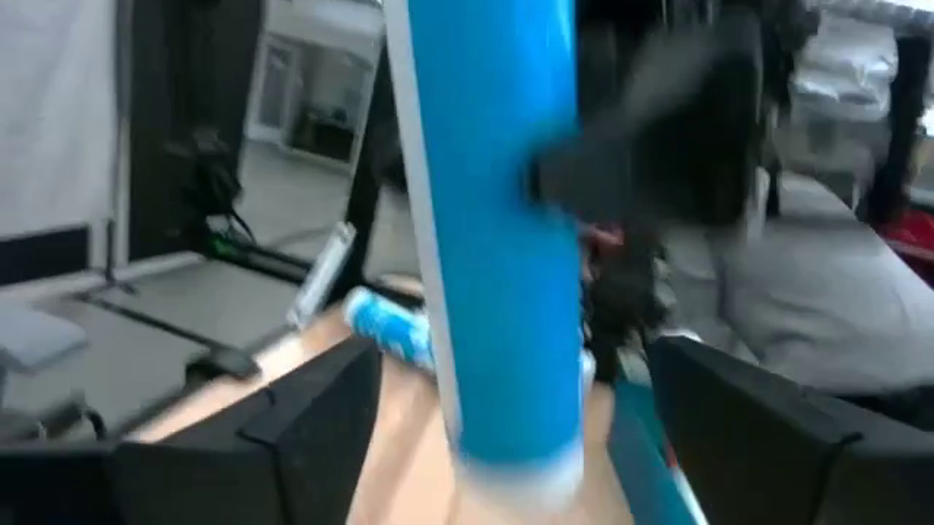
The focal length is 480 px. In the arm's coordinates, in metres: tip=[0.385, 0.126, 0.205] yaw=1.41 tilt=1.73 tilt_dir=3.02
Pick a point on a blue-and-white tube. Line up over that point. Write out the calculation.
Blue-and-white tube: at (482, 51)
Spot straight below the gripper: (514, 343)
Gap right in the picture ≈ -0.023 m
Gap up in the picture ≈ 0.007 m
Picture right, in the arm's axes = (cos(yaw), sin(yaw)) = (cos(1.41), sin(1.41)) = (0.160, 0.987)
Picture up, in the arm's axes = (-sin(yaw), cos(yaw)) = (-0.987, 0.160)
Move = gap right × picture right + gap up × picture up = -0.023 × (0.160, 0.987) + 0.007 × (-0.987, 0.160) = (-0.011, -0.022) m
Target = tip + move = (0.385, 0.126) + (-0.011, -0.022) = (0.374, 0.104) m
Length of the move = √((-0.011)² + (-0.022)²) = 0.025 m
Lined up before moving (within 0.02 m)? 0.025 ≥ 0.02, so no
